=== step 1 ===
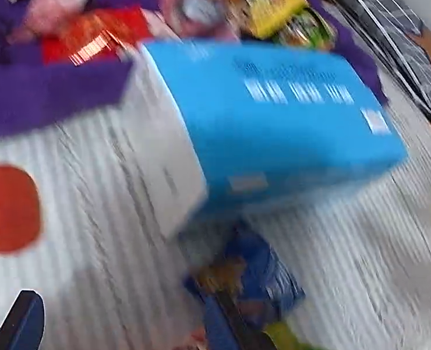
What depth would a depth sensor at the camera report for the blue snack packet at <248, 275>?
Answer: Approximately 15.9 centimetres.
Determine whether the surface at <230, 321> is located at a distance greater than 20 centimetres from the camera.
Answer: No.
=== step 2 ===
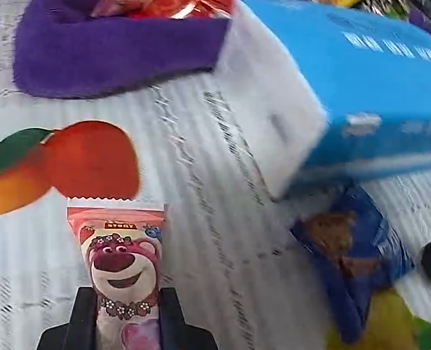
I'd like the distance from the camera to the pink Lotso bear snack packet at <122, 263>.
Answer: Approximately 10.7 centimetres.
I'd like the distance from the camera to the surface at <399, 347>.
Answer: Approximately 13.0 centimetres.
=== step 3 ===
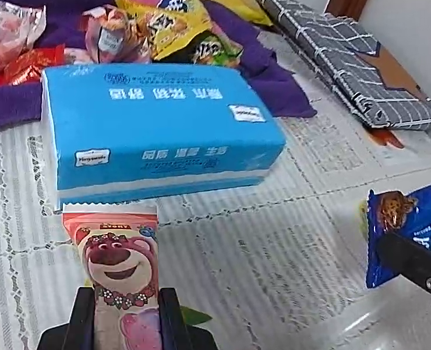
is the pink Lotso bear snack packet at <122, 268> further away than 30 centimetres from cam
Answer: No.
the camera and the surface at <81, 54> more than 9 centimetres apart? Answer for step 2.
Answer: Yes.
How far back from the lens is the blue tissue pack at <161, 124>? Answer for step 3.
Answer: Approximately 20.7 centimetres.
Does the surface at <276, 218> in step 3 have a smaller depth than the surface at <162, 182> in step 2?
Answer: No.
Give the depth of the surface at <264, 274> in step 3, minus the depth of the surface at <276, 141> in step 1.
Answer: 7.7 centimetres.
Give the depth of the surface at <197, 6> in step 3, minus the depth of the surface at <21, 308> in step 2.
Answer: 24.1 centimetres.
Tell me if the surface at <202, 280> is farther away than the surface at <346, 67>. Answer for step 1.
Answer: No.
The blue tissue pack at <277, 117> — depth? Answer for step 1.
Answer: Approximately 16.2 centimetres.
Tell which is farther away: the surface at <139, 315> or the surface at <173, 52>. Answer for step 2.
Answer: The surface at <173, 52>.
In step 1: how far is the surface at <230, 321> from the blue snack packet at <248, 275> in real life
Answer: Approximately 6.3 centimetres.
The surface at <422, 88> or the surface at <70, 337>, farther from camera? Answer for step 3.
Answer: The surface at <422, 88>.
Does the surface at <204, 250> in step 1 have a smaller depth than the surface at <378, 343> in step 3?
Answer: Yes.
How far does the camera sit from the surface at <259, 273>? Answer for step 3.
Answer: Approximately 23.1 centimetres.
